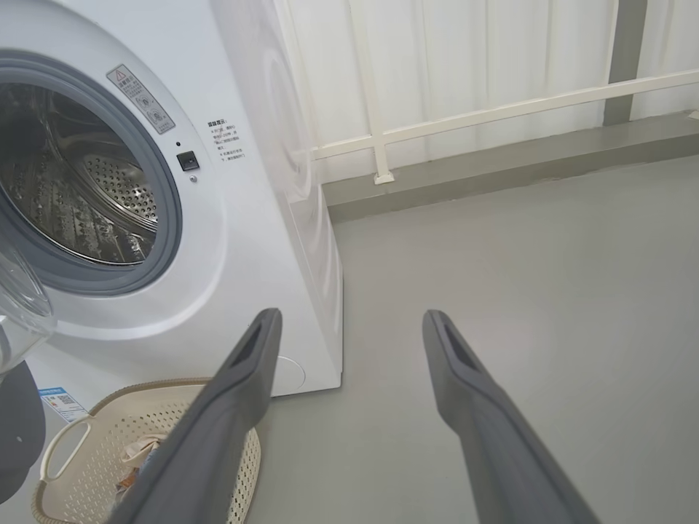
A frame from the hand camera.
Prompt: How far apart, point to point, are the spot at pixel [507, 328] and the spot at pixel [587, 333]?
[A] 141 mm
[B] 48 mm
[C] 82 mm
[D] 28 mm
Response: [A] 141 mm

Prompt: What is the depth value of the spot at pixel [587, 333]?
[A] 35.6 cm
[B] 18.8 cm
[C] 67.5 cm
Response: [C] 67.5 cm

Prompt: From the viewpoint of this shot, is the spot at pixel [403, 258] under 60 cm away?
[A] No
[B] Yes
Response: [A] No

